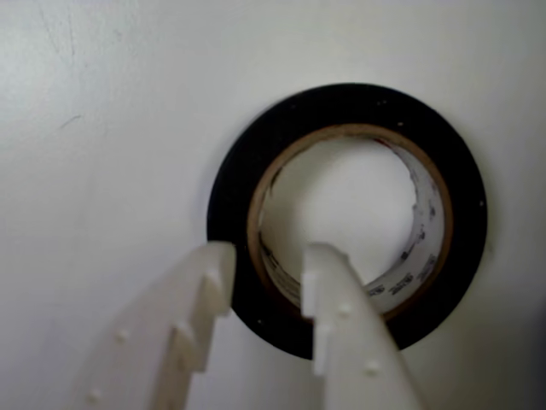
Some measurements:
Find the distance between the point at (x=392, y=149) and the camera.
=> About 111 mm
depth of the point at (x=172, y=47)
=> About 107 mm
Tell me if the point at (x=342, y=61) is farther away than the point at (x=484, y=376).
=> No
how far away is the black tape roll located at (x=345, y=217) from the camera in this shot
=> About 119 mm
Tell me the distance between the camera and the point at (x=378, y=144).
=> About 112 mm
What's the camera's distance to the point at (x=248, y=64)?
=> About 108 mm
